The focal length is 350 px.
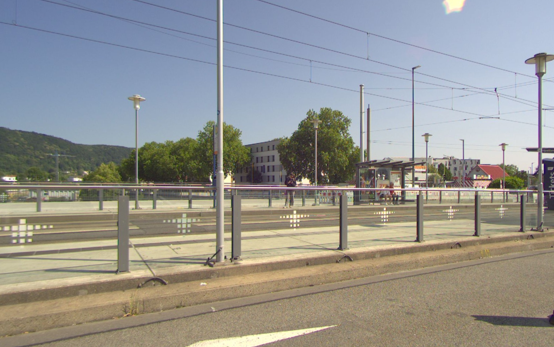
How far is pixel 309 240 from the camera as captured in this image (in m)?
6.61

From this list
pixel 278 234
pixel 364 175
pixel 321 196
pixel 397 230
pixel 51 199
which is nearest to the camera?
pixel 278 234

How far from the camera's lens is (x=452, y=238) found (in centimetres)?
709

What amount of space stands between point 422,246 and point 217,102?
466cm

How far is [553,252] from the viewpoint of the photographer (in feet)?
24.2

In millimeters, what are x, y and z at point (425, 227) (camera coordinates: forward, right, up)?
(8391, 3633, -1268)

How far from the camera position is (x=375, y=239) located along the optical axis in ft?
21.8

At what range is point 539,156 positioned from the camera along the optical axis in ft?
34.1

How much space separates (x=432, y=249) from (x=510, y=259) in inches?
60.6

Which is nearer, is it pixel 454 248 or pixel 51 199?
pixel 454 248

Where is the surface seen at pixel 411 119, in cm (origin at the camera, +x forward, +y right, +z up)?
(3287, 1278, 494)

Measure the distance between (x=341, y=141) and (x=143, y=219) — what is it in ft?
213

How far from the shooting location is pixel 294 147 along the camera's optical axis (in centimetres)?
7674

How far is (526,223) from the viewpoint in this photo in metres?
9.83

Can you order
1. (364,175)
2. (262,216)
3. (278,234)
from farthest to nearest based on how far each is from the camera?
(364,175) → (262,216) → (278,234)

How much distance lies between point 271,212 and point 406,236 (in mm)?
7417

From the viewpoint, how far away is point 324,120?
78.0 meters

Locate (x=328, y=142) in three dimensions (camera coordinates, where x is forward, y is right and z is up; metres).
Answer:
(74.63, 11.08, 6.40)

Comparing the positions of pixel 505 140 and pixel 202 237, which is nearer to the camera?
pixel 202 237

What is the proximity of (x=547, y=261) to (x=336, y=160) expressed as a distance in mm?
66202

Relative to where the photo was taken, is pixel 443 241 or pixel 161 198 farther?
pixel 161 198

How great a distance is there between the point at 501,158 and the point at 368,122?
16539 mm

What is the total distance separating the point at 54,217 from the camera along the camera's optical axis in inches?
424
